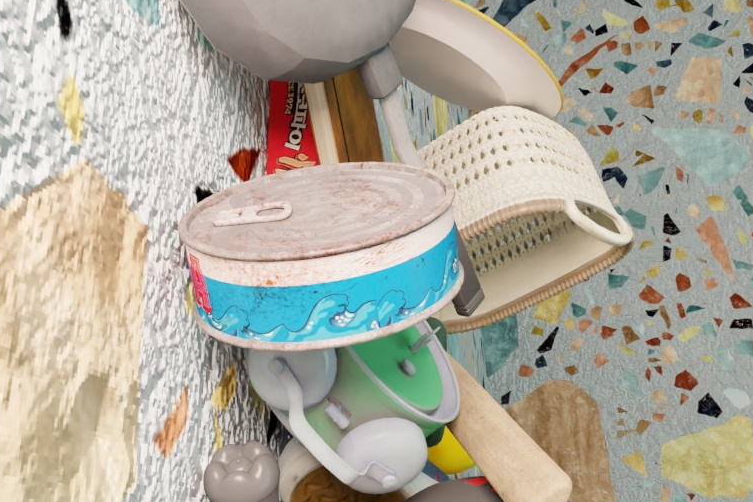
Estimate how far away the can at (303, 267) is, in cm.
43.6
